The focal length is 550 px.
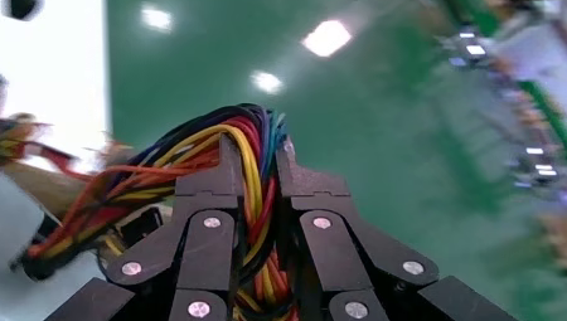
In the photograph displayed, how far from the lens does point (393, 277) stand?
104 mm

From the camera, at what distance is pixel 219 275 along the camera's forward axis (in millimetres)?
98

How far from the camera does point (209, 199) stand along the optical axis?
0.125 meters

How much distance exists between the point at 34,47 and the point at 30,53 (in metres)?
0.018

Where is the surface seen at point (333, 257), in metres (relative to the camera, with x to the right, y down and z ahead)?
(0.009, 0.018, 0.106)

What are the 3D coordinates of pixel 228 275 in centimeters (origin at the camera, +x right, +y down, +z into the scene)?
(-1.0, 2.0, 9.8)

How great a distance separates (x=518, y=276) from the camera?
4032 mm

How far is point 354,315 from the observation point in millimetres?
91

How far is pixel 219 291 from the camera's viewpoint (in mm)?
93

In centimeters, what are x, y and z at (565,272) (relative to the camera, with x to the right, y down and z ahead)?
(230.1, 92.4, 483.0)

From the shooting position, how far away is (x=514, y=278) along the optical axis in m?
3.945

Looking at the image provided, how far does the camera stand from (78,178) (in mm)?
487

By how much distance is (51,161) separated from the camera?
0.482 m
